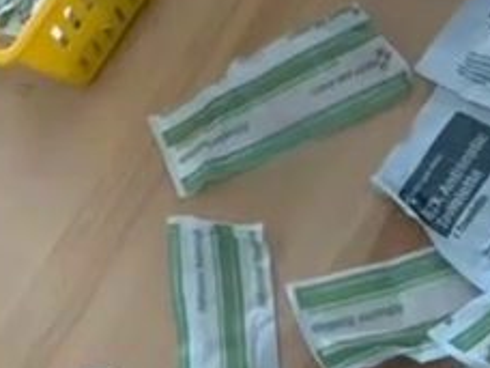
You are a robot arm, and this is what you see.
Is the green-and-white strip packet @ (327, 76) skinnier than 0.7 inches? no
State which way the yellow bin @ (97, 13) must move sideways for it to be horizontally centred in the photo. right
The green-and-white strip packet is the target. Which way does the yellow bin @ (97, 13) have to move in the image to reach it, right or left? right
